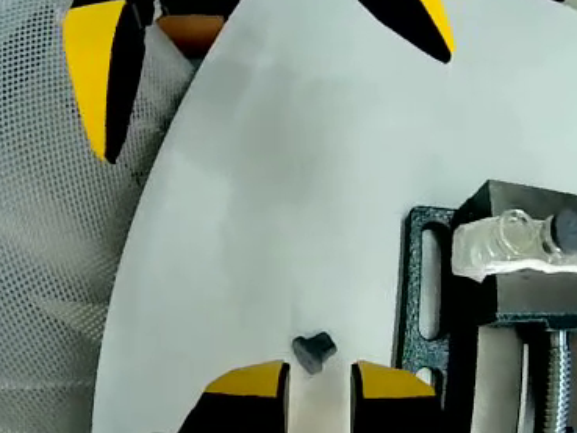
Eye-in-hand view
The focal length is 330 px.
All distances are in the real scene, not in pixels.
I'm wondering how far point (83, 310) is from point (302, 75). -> approx. 22.3 centimetres
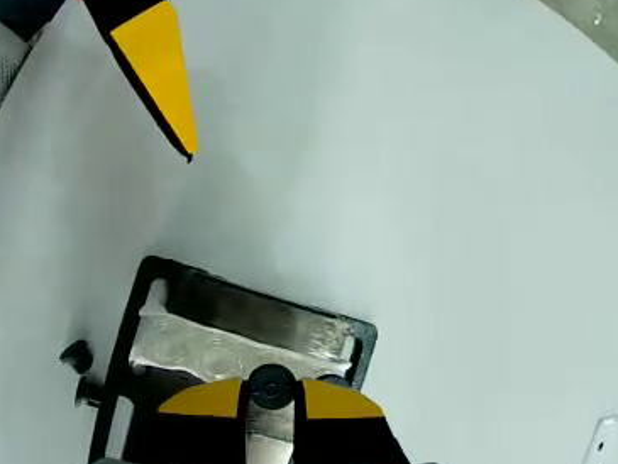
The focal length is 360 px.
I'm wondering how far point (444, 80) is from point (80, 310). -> approx. 29.2 centimetres
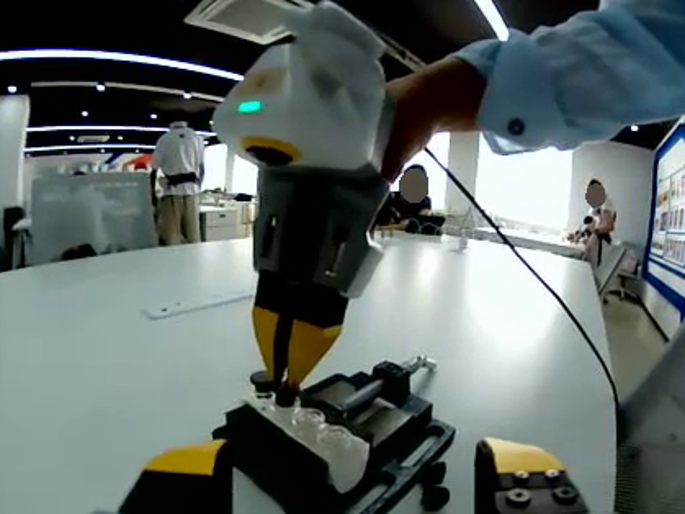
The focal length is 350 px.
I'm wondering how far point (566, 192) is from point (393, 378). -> approx. 523.0 centimetres
